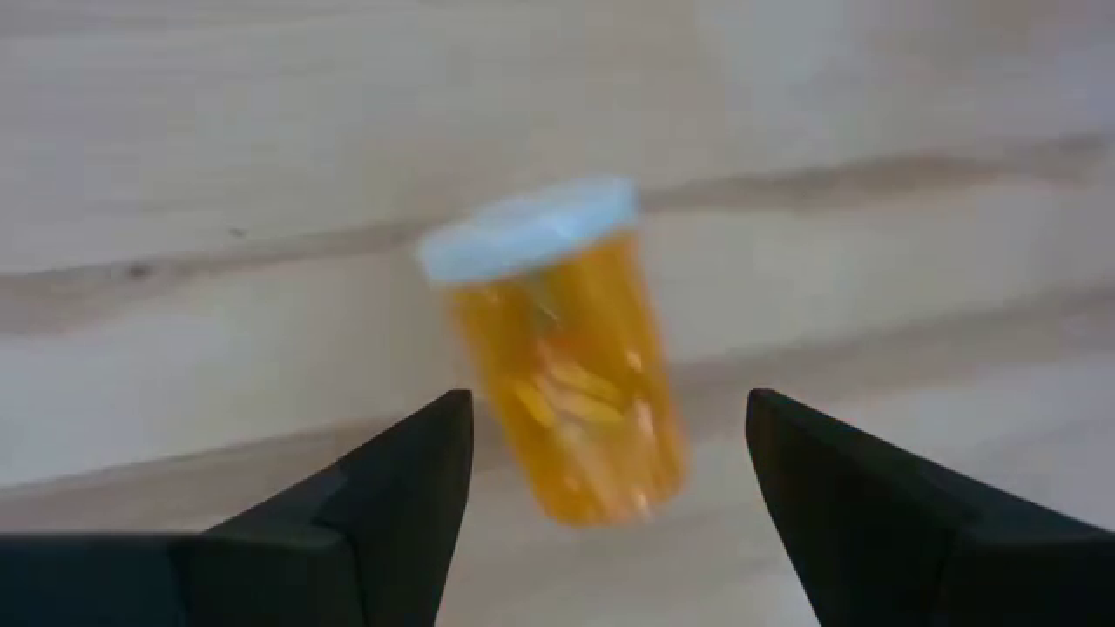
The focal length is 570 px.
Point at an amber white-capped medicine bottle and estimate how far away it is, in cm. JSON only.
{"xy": [532, 263], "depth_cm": 11.4}
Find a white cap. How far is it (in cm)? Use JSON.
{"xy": [485, 255], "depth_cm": 11.4}
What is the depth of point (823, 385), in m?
0.173
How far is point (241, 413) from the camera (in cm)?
14.2
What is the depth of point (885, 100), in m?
0.153
